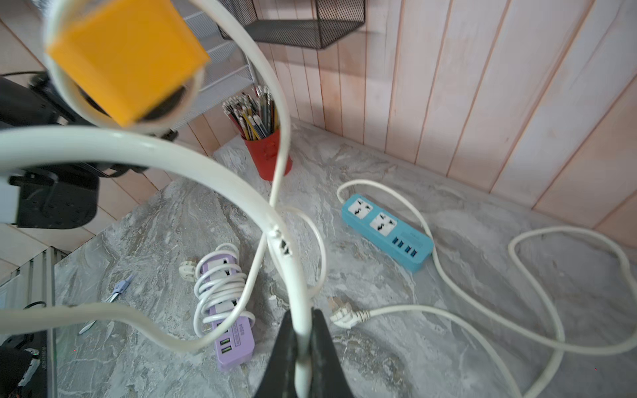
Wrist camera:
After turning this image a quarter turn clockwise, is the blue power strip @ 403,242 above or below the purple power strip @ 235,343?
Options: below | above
below
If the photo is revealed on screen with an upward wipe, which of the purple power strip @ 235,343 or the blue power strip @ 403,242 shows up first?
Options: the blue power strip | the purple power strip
the purple power strip
